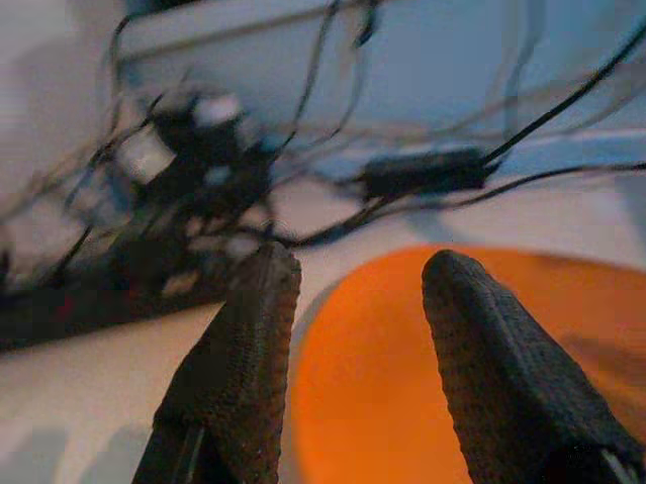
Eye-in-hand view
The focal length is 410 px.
Say the depth of the surface at (124, 279).
a. 0.53 m
b. 0.88 m
c. 1.46 m
d. 0.32 m
-> d
At what distance from the camera does the surface at (316, 311) appear?
a. 0.63 m
b. 0.30 m
c. 0.14 m
-> b
Out of the surface at (445, 304) and the surface at (604, 141), which is closer in?
a. the surface at (445, 304)
b. the surface at (604, 141)
-> a
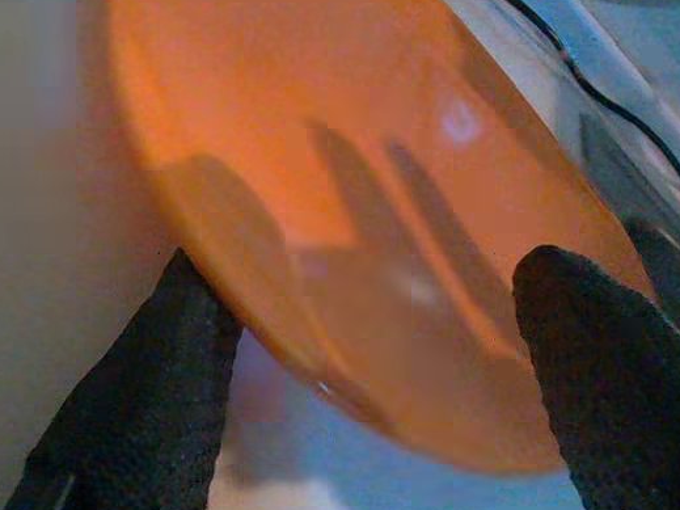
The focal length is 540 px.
Say the depth of the surface at (392, 13).
a. 0.05 m
b. 0.13 m
c. 0.22 m
d. 0.08 m
-> c
At what distance from the camera does the surface at (630, 336) appear?
a. 0.07 m
b. 0.04 m
-> a
Out of the surface at (566, 316) and the surface at (371, 186), which is closer in?
a. the surface at (371, 186)
b. the surface at (566, 316)
-> b
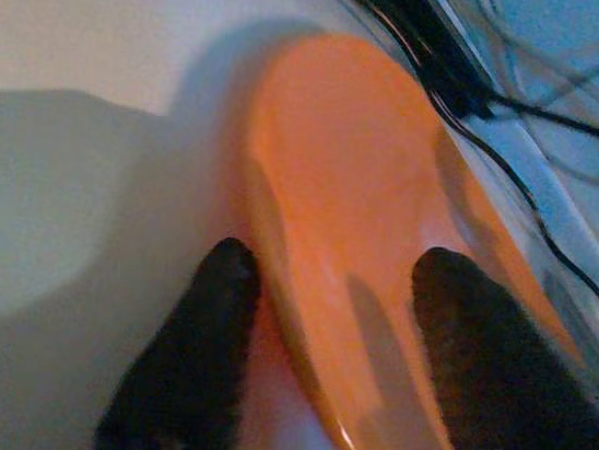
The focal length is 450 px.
Say the depth of the surface at (423, 183).
a. 0.40 m
b. 0.12 m
c. 0.22 m
-> c
At what distance from the camera does the surface at (157, 360) appear?
a. 0.04 m
b. 0.06 m
c. 0.10 m
d. 0.15 m
-> b
Out of the surface at (335, 312) and the surface at (244, 287), which is closer in?
a. the surface at (335, 312)
b. the surface at (244, 287)
-> b
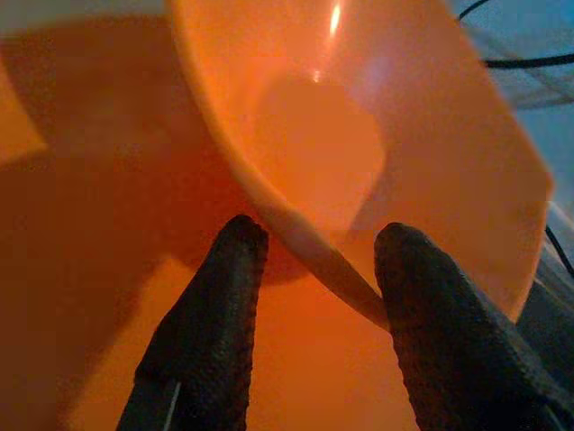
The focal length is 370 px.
Say the depth of the surface at (528, 262).
a. 0.16 m
b. 0.49 m
c. 0.23 m
d. 0.34 m
-> a
At what distance from the camera does the surface at (433, 292) appear?
a. 0.11 m
b. 0.07 m
-> b
Out of the surface at (490, 324) and the surface at (399, 262), which is closer in?
a. the surface at (399, 262)
b. the surface at (490, 324)
-> b
